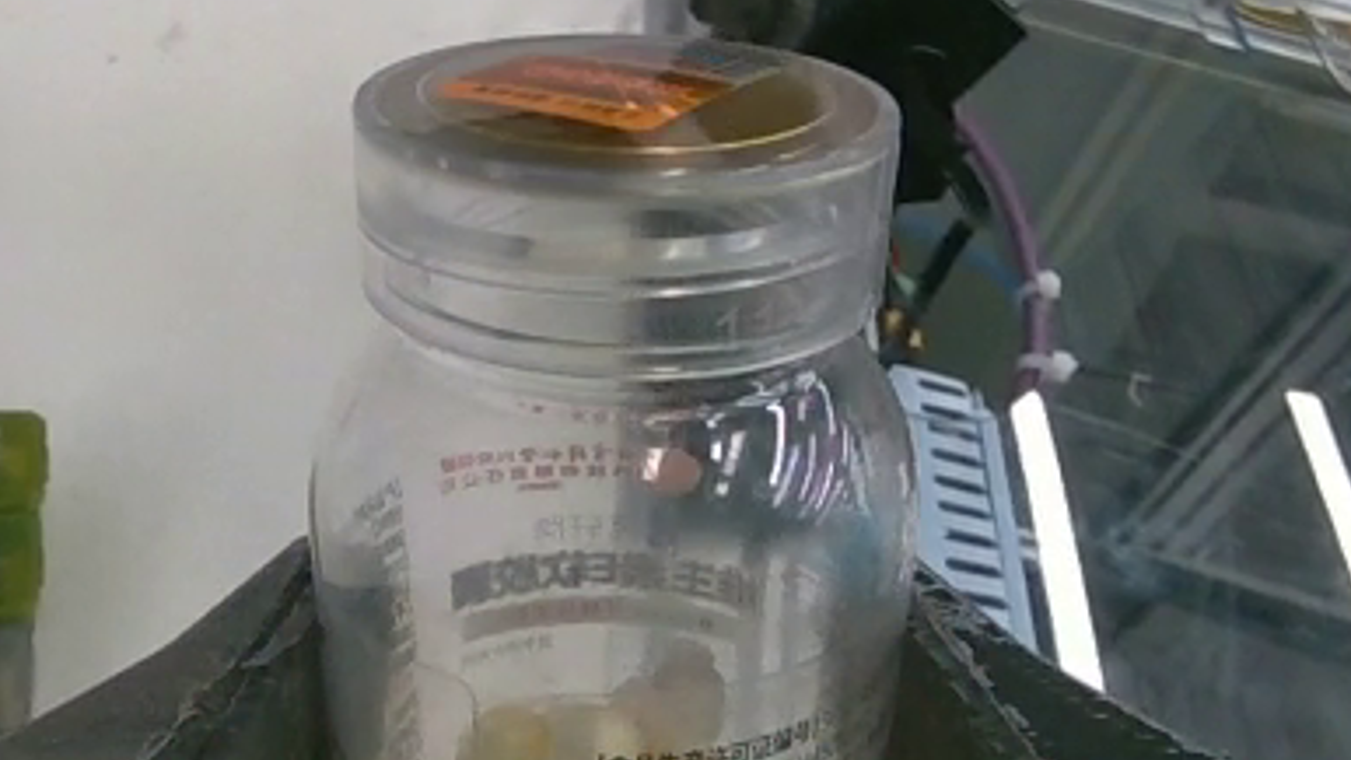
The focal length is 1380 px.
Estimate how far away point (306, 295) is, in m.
0.412
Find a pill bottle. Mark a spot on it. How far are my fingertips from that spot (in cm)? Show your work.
Where the fingertips would meet: at (614, 573), depth: about 14.9 cm
Pill bottle: at (617, 481), depth: about 9.2 cm
Ahead = object depth - fingertip depth = 9.2 - 14.9 = -5.7 cm
Right of the fingertips: about 0.0 cm
Down from the fingertips: about -1.3 cm
Total distance = sqrt(ahead^2 + right^2 + down^2) = sqrt((-5.7)^2 + 0.0^2 + (-1.3)^2) = 5.8 cm
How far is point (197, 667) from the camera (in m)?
0.104
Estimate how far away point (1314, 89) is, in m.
0.662
